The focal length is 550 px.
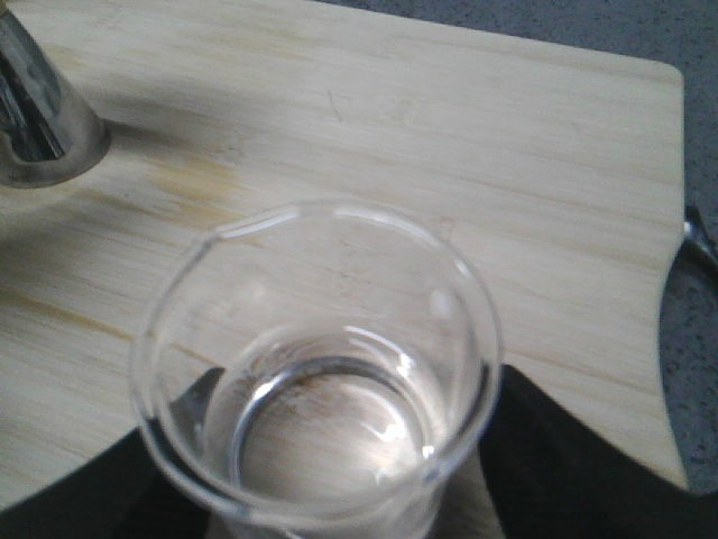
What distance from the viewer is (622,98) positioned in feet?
0.68

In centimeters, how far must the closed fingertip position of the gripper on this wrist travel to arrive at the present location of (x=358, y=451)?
1.0

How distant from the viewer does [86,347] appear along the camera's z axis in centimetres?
13.6

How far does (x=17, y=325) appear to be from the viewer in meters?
0.14

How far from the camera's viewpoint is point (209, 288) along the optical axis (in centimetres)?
12.9

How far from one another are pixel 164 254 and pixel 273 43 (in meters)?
0.12

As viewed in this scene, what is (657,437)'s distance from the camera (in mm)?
122

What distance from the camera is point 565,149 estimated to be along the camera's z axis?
18.7cm

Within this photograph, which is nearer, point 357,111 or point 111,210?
point 111,210

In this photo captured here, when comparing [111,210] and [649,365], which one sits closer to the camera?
[649,365]

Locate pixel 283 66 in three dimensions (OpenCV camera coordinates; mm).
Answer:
(-32, -76, 219)

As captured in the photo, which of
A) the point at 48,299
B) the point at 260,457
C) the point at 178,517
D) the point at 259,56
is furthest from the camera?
the point at 259,56

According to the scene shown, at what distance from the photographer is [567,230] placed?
0.16 m

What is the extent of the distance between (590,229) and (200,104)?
0.14m

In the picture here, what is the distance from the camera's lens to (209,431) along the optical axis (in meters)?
0.10

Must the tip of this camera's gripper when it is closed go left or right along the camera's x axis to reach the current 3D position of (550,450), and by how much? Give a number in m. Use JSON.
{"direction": "right", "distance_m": 0.027}

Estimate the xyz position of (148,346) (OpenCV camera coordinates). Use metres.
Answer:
(-0.046, 0.019, 0.119)

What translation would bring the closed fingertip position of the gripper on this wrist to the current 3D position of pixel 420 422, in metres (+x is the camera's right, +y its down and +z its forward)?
(0.012, 0.004, 0.003)

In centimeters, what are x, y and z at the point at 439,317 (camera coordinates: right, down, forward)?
(1.9, 1.5, 13.8)

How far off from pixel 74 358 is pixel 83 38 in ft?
0.52

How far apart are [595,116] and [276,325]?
0.14 m

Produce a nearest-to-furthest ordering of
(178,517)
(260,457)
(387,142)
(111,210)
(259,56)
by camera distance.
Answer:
(178,517), (260,457), (111,210), (387,142), (259,56)

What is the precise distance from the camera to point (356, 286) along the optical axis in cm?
14.3

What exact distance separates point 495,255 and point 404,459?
6.5 cm

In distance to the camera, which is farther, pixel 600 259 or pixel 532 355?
pixel 600 259

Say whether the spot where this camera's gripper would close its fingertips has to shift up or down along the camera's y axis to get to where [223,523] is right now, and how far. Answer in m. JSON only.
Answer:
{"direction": "down", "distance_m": 0.017}

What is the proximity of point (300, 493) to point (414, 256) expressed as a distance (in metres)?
0.07
